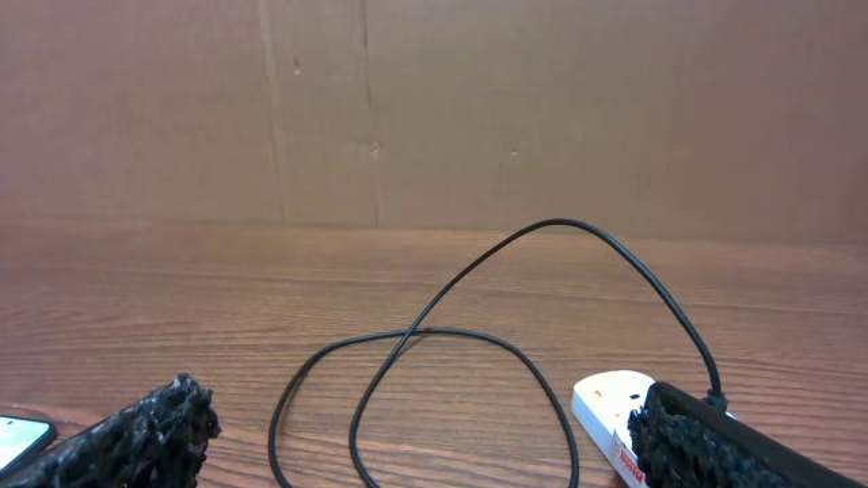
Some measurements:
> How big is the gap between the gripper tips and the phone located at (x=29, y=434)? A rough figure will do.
Around 37 cm, I'd say.
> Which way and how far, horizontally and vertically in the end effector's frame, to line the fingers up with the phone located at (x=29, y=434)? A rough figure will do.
Move 29 cm to the left and 18 cm down.
